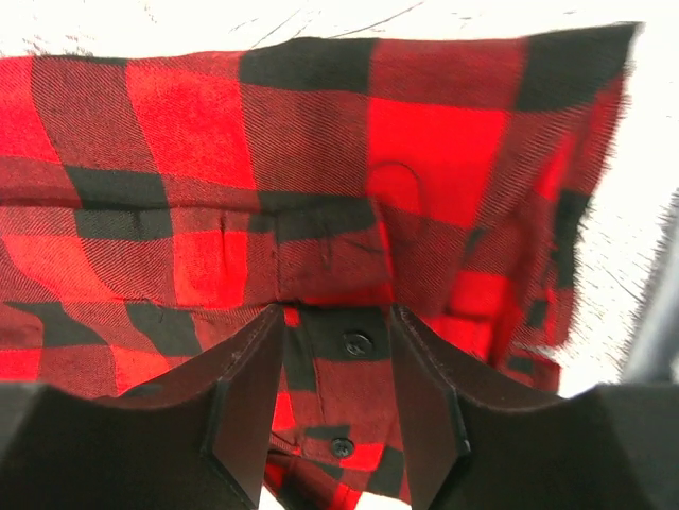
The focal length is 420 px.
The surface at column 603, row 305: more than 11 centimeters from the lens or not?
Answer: yes
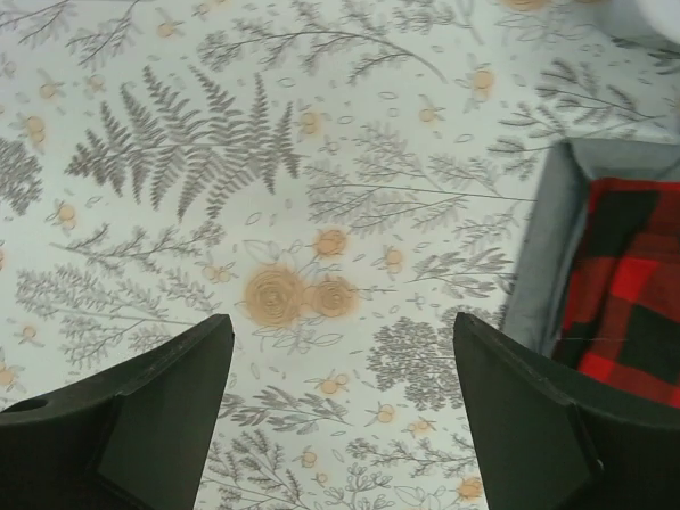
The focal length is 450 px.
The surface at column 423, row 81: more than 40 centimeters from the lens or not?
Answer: no
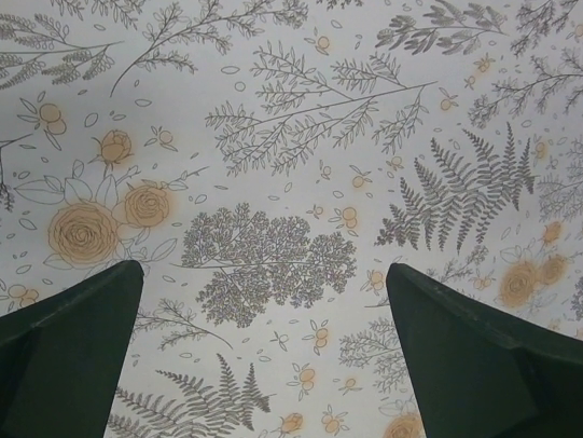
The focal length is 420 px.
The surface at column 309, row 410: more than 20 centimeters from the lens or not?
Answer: yes
